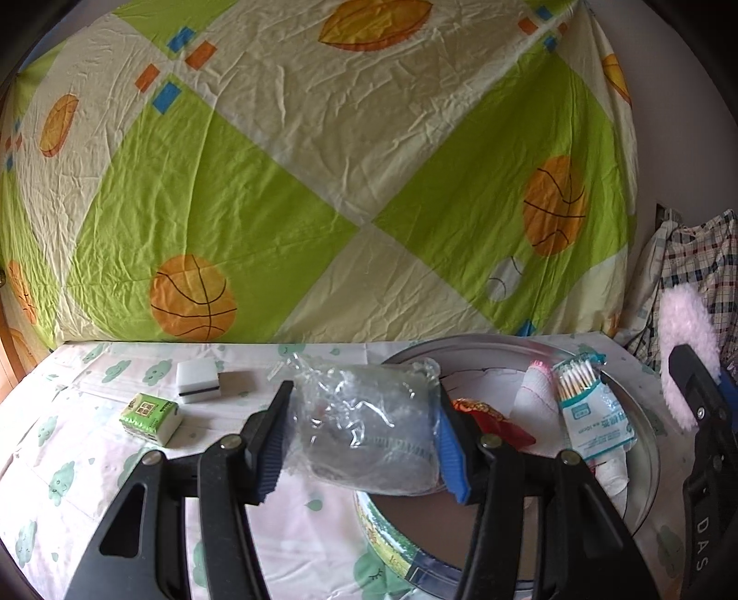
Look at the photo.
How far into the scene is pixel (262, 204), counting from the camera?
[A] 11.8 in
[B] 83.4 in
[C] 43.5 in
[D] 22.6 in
A
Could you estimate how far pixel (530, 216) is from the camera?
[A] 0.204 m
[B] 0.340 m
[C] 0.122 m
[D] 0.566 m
B
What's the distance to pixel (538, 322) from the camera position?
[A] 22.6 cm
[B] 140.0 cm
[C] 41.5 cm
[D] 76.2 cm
C
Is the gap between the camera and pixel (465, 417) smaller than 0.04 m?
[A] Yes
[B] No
B
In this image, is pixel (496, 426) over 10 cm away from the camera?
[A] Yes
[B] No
A
